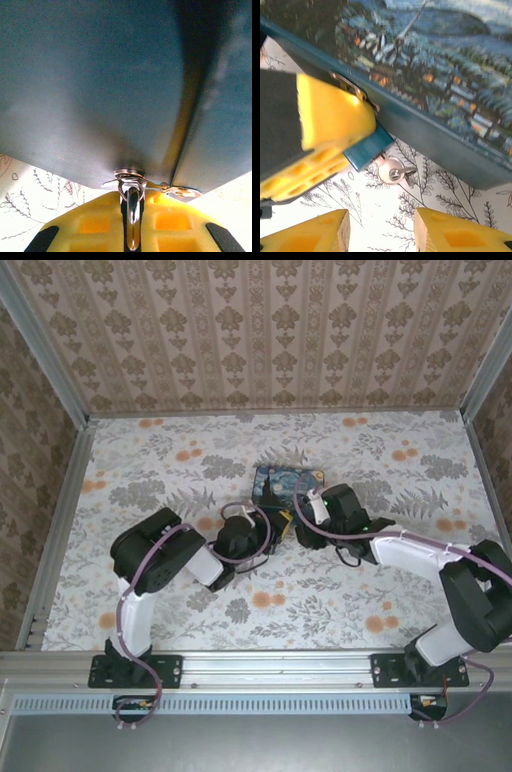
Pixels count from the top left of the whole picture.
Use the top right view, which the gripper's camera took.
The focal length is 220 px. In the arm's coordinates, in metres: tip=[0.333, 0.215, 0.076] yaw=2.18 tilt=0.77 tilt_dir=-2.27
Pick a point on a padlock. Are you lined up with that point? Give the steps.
Padlock: at (365, 153)
Where the gripper would land if lowered straight down: (403, 212)
Gap right in the picture ~ -0.007 m
Gap up in the picture ~ 0.030 m
Picture right, in the arm's axes = (cos(yaw), sin(yaw)) = (cos(2.18), sin(2.18)) = (-0.572, 0.820)
Picture up, in the arm's axes = (-sin(yaw), cos(yaw)) = (-0.820, -0.572)
Move = gap right * picture right + gap up * picture up = -0.007 * (-0.572, 0.820) + 0.030 * (-0.820, -0.572) = (-0.021, -0.023) m
Target = tip + move = (0.333, 0.215) + (-0.021, -0.023) = (0.312, 0.192) m
Length of the move = sqrt((-0.021)**2 + (-0.023)**2) = 0.031 m
Lined up (within 0.02 m)? 0.031 >= 0.02, so no
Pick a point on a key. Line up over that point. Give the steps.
Key: at (394, 170)
Where the gripper would land if lowered straight down: (403, 212)
Gap right in the picture ~ -0.004 m
Gap up in the picture ~ 0.029 m
Picture right, in the arm's axes = (cos(yaw), sin(yaw)) = (cos(2.18), sin(2.18)) = (-0.572, 0.820)
Picture up, in the arm's axes = (-sin(yaw), cos(yaw)) = (-0.820, -0.572)
Move = gap right * picture right + gap up * picture up = -0.004 * (-0.572, 0.820) + 0.029 * (-0.820, -0.572) = (-0.021, -0.020) m
Target = tip + move = (0.333, 0.215) + (-0.021, -0.020) = (0.312, 0.195) m
Length of the move = sqrt((-0.021)**2 + (-0.020)**2) = 0.029 m
Lined up before moving (within 0.02 m)? 0.029 >= 0.02, so no
